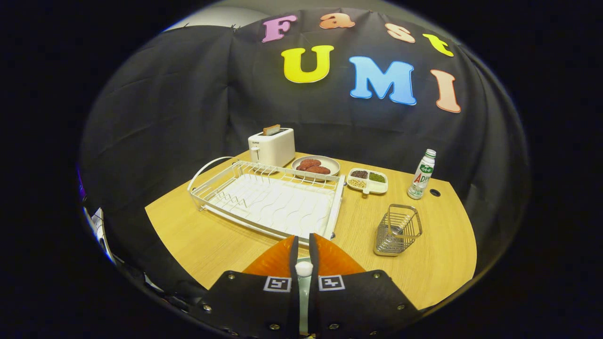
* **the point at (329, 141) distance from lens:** 82.9 centimetres
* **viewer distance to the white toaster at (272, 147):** 56.7 centimetres
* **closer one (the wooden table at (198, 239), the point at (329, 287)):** the point at (329, 287)
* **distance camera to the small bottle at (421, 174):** 40.5 centimetres
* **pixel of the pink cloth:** pink cloth not found
